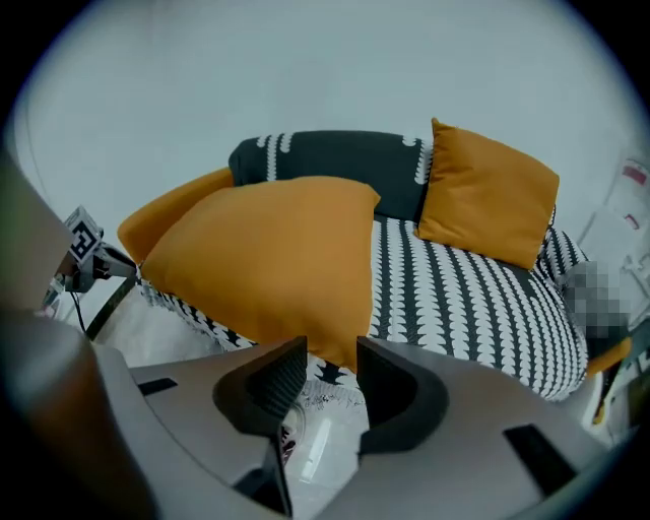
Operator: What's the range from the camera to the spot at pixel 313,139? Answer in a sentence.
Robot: From the viewpoint of this photo, the spot at pixel 313,139 is 47.5 cm away.
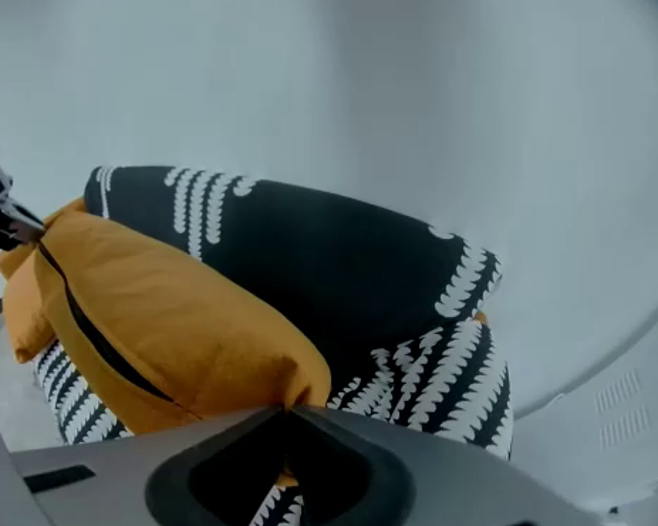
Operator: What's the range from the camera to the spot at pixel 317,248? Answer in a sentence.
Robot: From the viewpoint of this photo, the spot at pixel 317,248 is 39.9 cm away.
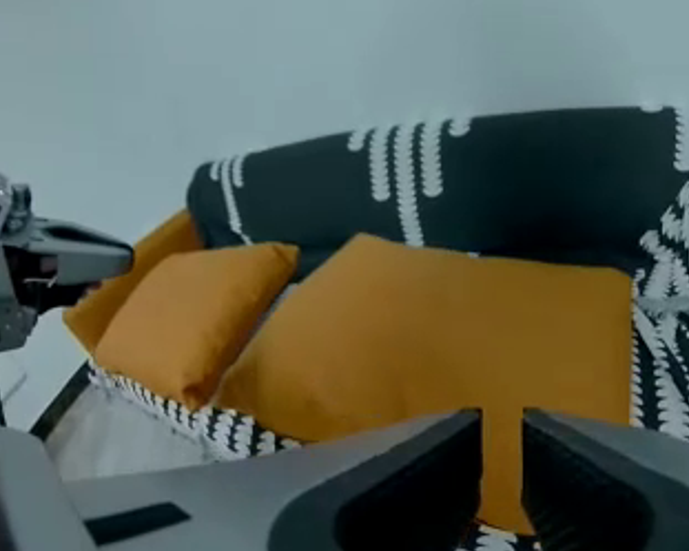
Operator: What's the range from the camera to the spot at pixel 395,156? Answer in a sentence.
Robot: From the viewpoint of this photo, the spot at pixel 395,156 is 70.9 cm away.
